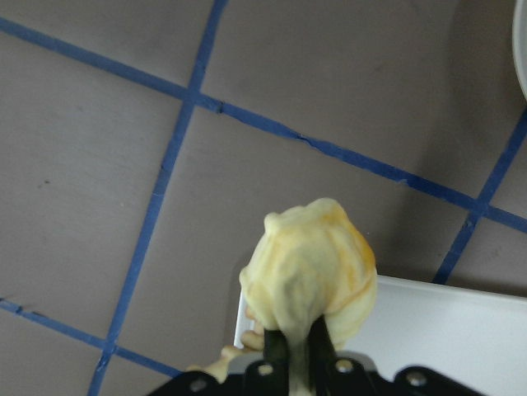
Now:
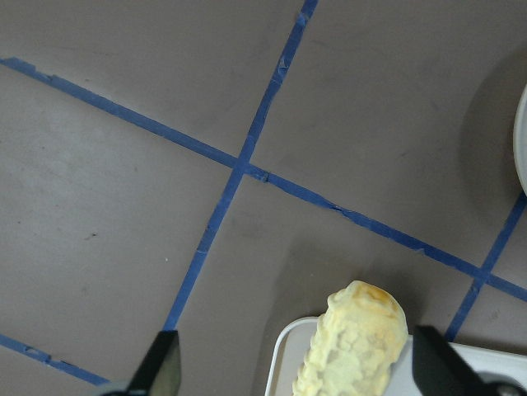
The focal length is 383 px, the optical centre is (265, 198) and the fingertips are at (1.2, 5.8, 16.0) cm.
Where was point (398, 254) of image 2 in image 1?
[377, 187]
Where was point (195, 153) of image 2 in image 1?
[141, 85]
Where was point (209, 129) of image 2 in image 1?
[153, 58]
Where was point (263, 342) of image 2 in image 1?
[231, 289]
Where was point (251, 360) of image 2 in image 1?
[219, 308]
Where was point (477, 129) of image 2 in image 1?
[469, 31]
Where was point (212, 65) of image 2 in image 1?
out of view
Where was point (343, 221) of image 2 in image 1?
[311, 152]
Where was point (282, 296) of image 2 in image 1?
[249, 239]
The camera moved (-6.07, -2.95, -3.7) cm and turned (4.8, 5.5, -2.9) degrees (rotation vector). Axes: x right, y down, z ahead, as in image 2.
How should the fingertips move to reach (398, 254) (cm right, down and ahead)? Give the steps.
Match in image 1: (377, 187)
Lens distortion: small
Without the rotation = (377, 187) rotated by (-4.8, -5.5, 2.9) degrees = (338, 224)
Disparity in x = 338 - 398 = -60 px
Pixels from centre = 338 - 265 = 73 px
Depth = (focal length * move right - pixels from centre * move ahead) / disparity = (383 * (-6.07) - 73 * (-3.7)) / (-60) = (-2324.81 - (-270.1)) / (-60) = -2054.71 / (-60) = 34.2 cm
Right of the camera = (x - centre x) * depth / focal length = (398 - 265) * 34.2 / 383 = 11.9 cm
Down from the camera = (y - centre y) * depth / focal length = (254 - 198) * 34.2 / 383 = 5.0 cm
Offset = (right, down, depth) - fingertips = (11.9, 5.0, 34.2) - (1.2, 5.8, 16.0) = (10.7, -0.8, 18.2) cm
If I closed now, would that point be between the fingertips? no
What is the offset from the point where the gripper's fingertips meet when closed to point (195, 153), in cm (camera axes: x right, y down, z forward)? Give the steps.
Match in image 1: (141, 85)
Lens distortion: small
Without the rotation = (141, 85) rotated by (-4.8, -5.5, 2.9) degrees = (107, 109)
Disparity in x = 107 - 195 = -88 px
Pixels from centre = 107 - 265 = -158 px
Depth = (focal length * move right - pixels from centre * move ahead) / disparity = (383 * (-6.07) - (-158) * (-3.7)) / (-88) = (-2324.81 - 584.6) / (-88) = -2909.41 / (-88) = 33.1 cm
Right of the camera = (x - centre x) * depth / focal length = (195 - 265) * 33.1 / 383 = -6.0 cm
Down from the camera = (y - centre y) * depth / focal length = (153 - 198) * 33.1 / 383 = -3.9 cm
Offset = (right, down, depth) - fingertips = (-6.0, -3.9, 33.1) - (1.2, 5.8, 16.0) = (-7.2, -9.7, 17.1) cm
If I closed now, would that point be between the fingertips? no
